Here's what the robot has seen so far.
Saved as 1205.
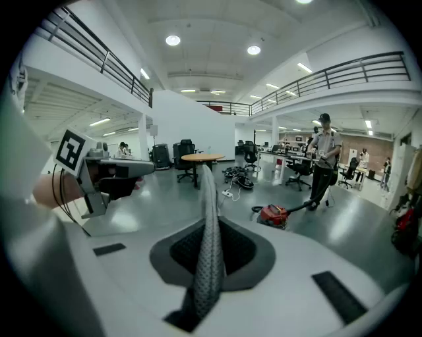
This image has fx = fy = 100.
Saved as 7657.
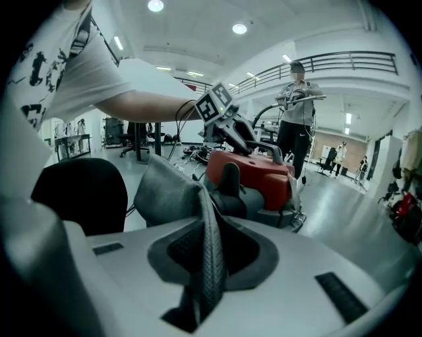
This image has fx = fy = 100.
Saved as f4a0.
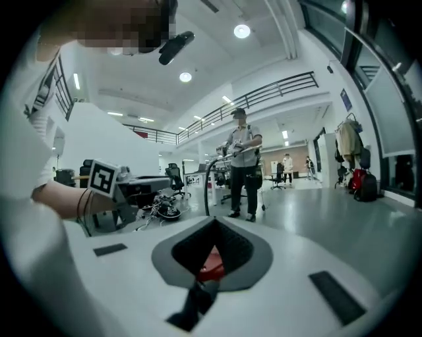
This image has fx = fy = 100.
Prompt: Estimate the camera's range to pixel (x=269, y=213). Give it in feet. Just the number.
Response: 4.6

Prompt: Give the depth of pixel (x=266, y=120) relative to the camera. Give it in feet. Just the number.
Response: 10.1

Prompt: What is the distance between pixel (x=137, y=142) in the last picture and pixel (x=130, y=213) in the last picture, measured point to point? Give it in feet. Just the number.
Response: 15.4

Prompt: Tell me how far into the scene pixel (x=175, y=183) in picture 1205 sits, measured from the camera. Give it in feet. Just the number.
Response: 8.7

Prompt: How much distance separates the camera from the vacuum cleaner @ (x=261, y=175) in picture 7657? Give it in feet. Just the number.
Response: 0.5

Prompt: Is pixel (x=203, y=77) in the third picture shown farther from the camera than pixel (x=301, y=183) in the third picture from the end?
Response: yes

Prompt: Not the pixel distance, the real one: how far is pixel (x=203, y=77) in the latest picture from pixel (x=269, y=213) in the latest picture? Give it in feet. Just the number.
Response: 21.9

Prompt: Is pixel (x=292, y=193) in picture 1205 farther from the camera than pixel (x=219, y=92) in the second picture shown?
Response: yes

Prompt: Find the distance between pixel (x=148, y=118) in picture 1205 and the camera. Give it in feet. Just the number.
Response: 12.4

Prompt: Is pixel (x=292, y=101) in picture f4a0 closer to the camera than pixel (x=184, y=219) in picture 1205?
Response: no

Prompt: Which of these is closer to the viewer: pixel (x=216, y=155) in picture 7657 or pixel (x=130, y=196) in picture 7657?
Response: pixel (x=216, y=155) in picture 7657

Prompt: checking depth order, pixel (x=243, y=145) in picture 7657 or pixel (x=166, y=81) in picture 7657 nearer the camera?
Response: pixel (x=243, y=145) in picture 7657

